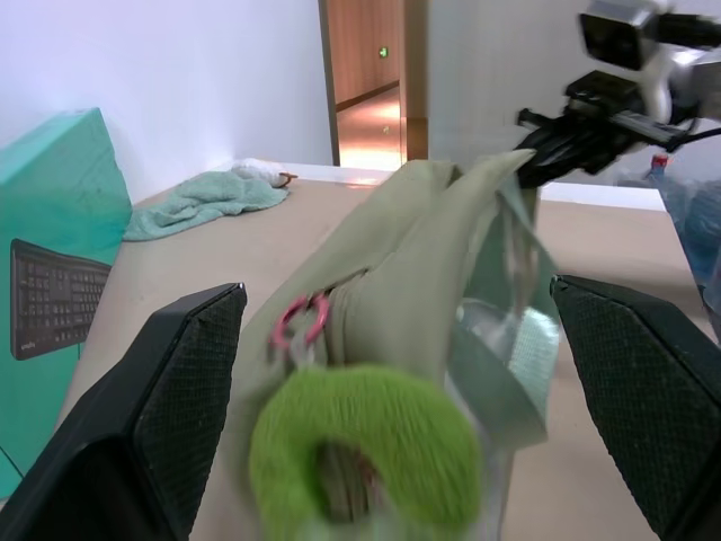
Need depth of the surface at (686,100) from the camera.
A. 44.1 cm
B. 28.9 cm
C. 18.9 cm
B
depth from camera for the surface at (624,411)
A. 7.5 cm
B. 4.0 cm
A
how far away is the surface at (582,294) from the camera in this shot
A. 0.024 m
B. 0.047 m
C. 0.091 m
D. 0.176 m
C
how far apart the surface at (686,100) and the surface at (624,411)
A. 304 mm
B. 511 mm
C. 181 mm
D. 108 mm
A
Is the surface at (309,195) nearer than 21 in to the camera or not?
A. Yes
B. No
B
